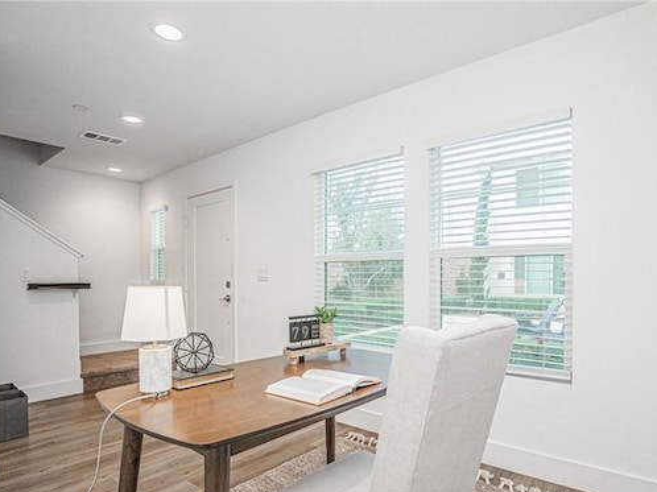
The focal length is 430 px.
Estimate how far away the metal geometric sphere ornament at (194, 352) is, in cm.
174.4
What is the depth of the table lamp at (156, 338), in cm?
148.8
